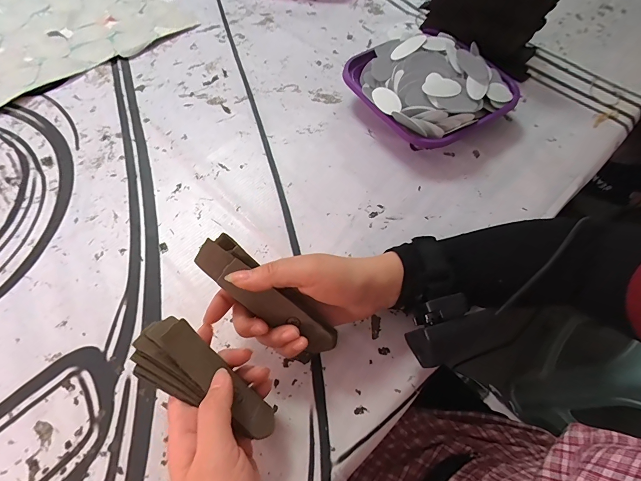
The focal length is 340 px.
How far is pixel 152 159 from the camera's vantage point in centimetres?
41.0

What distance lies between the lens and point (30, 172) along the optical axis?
0.39 m

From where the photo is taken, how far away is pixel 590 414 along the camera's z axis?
2.554ft

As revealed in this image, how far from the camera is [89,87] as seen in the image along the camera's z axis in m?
0.47

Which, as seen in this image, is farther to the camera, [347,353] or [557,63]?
[557,63]

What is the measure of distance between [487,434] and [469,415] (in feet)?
0.11

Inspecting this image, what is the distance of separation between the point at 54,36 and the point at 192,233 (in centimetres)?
43.3

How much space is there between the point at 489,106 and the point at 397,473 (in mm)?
437

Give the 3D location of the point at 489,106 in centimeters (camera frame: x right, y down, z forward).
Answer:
(21.0, -16.6, 42.0)

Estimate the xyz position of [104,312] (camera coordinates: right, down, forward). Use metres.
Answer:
(-0.202, 0.067, 0.315)

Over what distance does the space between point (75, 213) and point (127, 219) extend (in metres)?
0.06

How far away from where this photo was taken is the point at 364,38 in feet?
1.77

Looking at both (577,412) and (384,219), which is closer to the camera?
(384,219)

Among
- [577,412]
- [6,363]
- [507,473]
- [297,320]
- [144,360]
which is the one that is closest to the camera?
[144,360]

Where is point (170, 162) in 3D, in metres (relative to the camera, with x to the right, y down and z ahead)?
(-0.181, -0.094, 0.407)

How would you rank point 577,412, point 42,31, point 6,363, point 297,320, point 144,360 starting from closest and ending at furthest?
point 144,360 → point 297,320 → point 6,363 → point 42,31 → point 577,412

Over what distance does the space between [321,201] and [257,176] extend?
0.272ft

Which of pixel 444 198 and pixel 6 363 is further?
pixel 444 198

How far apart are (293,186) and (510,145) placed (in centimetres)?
29.7

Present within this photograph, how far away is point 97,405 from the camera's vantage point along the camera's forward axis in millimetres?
278

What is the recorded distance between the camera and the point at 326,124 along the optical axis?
44.7 cm

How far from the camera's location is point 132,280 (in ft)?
1.09

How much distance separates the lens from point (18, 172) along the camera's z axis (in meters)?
0.39
